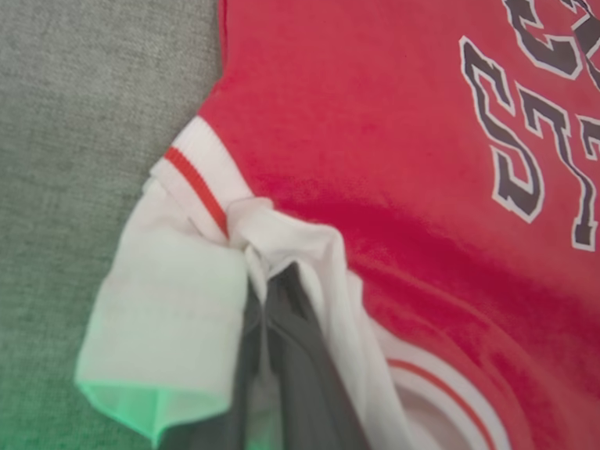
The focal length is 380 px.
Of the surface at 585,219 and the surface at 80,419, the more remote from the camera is the surface at 585,219.
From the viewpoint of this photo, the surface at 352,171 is 109mm away.
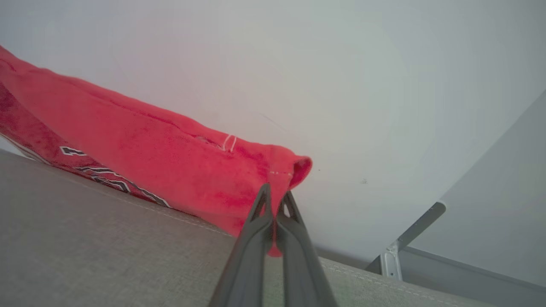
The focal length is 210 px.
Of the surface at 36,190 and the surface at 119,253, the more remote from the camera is the surface at 36,190.
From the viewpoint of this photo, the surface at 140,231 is 156mm away.
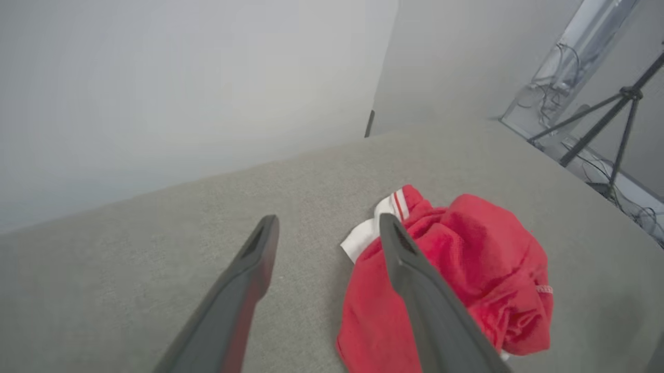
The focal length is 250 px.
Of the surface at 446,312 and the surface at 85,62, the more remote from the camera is the surface at 85,62.
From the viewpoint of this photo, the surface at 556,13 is 909mm away.
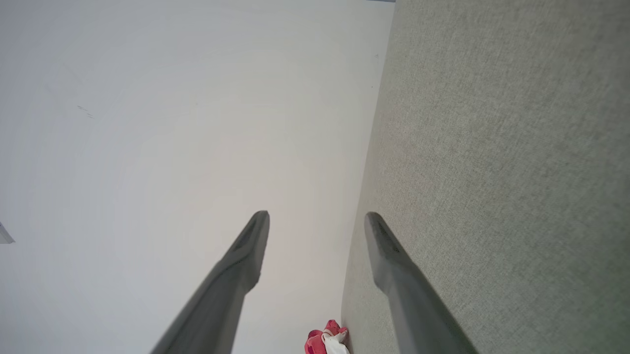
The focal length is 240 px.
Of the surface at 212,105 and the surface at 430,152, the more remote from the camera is the surface at 212,105.
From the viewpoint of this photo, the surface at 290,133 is 625mm away.
